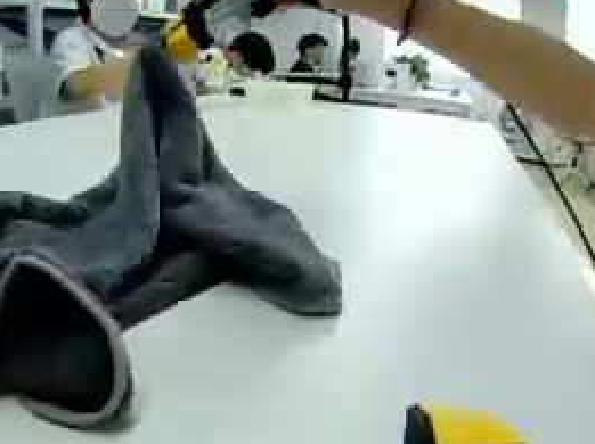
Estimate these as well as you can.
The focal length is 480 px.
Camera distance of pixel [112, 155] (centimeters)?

79.5 cm

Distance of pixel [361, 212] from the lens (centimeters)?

58.0 cm

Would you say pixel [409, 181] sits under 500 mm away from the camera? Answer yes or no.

no

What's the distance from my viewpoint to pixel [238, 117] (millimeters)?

1353 mm

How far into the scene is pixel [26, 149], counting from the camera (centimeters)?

81.5 cm

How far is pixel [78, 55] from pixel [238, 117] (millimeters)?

788 mm

